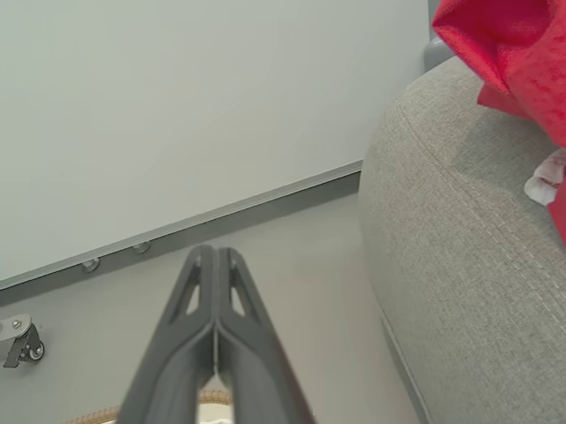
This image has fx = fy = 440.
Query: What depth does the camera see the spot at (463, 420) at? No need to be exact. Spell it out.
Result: Twenty-nine centimetres.
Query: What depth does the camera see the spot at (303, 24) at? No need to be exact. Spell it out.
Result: Fifty-nine centimetres.
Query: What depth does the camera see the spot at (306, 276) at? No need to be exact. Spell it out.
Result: Sixty-nine centimetres.
